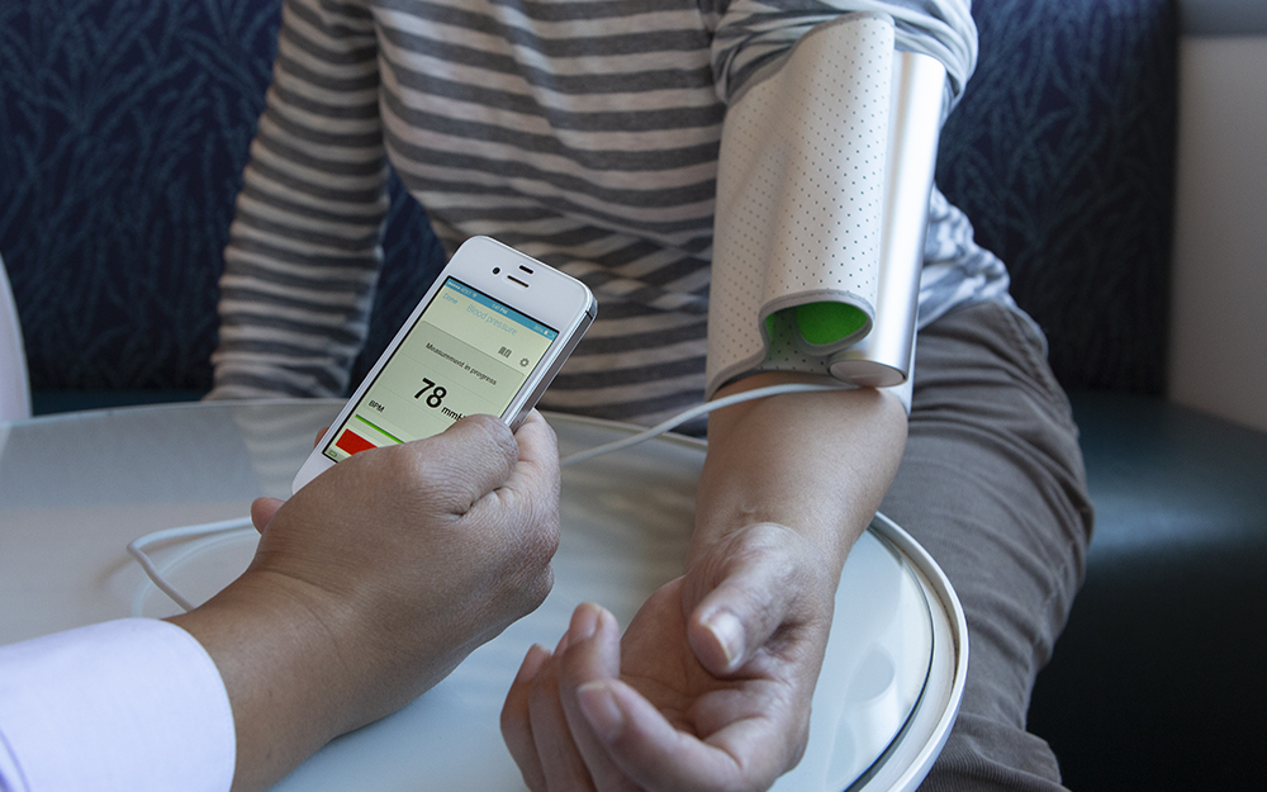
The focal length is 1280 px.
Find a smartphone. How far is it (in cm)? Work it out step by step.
Pixel: (464, 354)
Edge pixels: (292, 488), (573, 278)
Apparent size = sqrt((573 - 292)^2 + (488 - 278)^2) = 351 px
Physical size: about 12.7 cm
Depth = focal length * physical size / apparent size = 1280 * 12.7 / 351 = 46.3 cm
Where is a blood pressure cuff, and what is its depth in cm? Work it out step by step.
Pixel: (816, 210)
Edge pixels: (789, 370), (846, 17)
Apparent size = sqrt((846 - 789)^2 + (370 - 17)^2) = 358 px
Physical size: about 14.0 cm
Depth = focal length * physical size / apparent size = 1280 * 14.0 / 358 = 50.1 cm
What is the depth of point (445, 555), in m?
0.37
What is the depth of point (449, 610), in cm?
37.1
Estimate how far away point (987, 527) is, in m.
0.56
